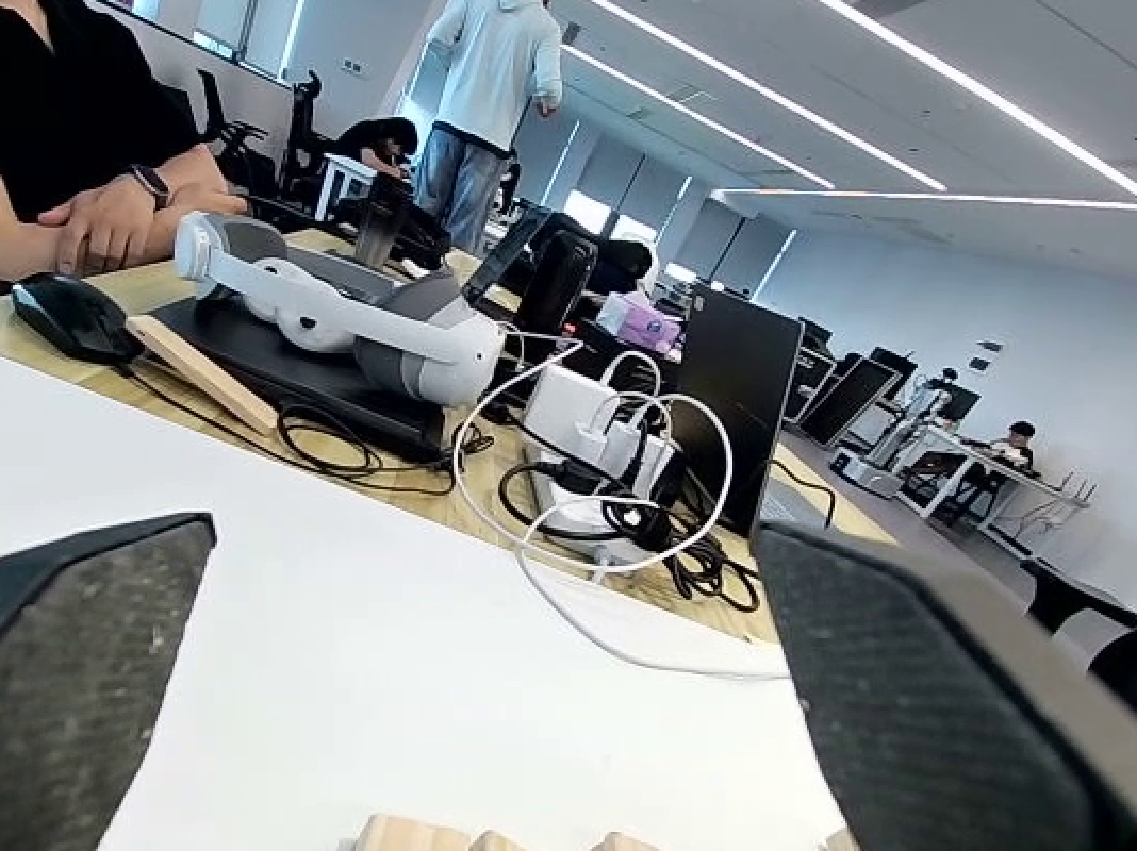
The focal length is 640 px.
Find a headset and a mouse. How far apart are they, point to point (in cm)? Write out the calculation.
Headset: pixel (418, 341), depth: about 54.3 cm
Mouse: pixel (73, 313), depth: about 47.9 cm
Difference across the image: about 24.8 cm
Depth difference = 54.3 - 47.9 = 6.4 cm
Distance = sqrt(difference across the image^2 + depth difference^2) = sqrt(24.8^2 + 6.4^2) = 25.6 cm
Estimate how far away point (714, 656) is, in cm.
47.0
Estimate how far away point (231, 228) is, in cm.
58.5
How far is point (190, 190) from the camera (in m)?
0.866
